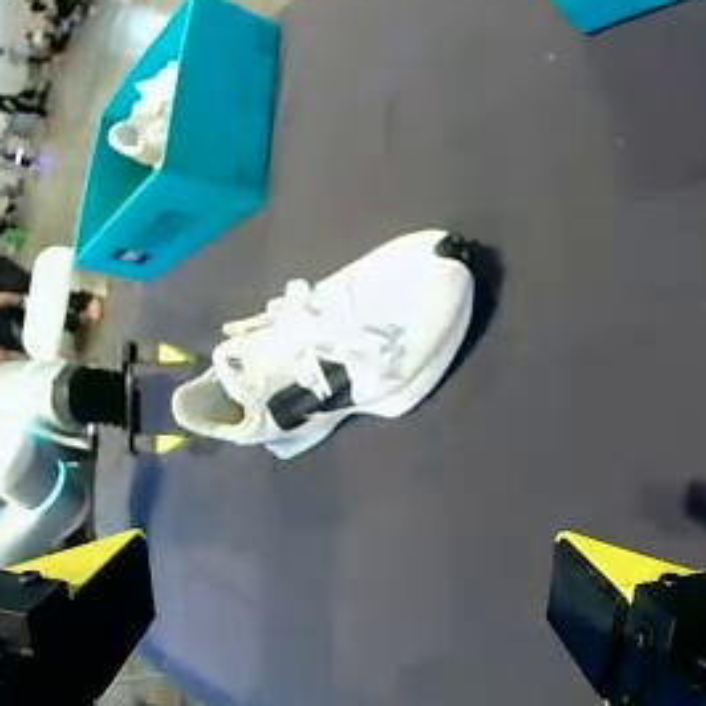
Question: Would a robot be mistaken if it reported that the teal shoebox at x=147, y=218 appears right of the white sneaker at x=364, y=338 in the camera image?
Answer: Yes.

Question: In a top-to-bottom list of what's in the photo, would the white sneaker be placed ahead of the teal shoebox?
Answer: No.

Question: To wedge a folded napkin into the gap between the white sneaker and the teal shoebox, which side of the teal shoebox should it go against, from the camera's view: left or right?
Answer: Right.

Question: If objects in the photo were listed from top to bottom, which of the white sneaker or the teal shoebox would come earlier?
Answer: The teal shoebox.

